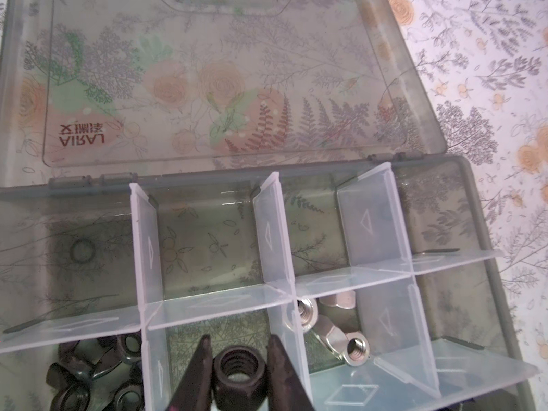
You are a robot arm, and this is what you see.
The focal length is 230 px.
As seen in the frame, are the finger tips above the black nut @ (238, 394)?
Yes.

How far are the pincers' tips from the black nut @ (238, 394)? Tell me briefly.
My estimate: 20 millimetres.

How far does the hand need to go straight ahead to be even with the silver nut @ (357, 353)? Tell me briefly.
Looks like 42 millimetres.

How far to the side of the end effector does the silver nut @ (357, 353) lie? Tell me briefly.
Maybe 83 millimetres to the right.

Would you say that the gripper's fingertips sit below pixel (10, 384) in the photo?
No.

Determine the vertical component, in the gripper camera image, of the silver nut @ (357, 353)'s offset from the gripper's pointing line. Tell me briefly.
Target offset 67 millimetres down.

